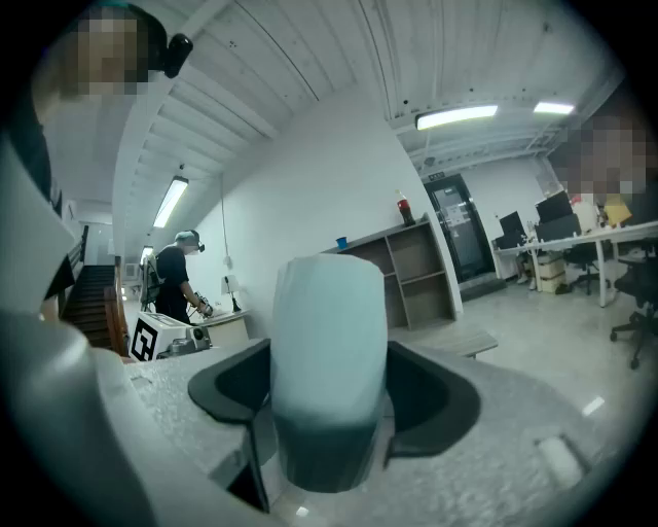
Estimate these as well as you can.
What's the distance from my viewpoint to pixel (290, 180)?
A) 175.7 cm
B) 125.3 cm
B) 125.3 cm

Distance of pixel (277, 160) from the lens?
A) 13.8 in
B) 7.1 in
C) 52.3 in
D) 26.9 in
C) 52.3 in

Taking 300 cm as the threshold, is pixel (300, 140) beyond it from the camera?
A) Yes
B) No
B) No

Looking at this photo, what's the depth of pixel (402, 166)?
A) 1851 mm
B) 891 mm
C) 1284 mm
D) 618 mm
B) 891 mm

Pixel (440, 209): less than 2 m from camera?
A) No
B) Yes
A) No

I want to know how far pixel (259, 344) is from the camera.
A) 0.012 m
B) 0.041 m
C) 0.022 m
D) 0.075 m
D) 0.075 m

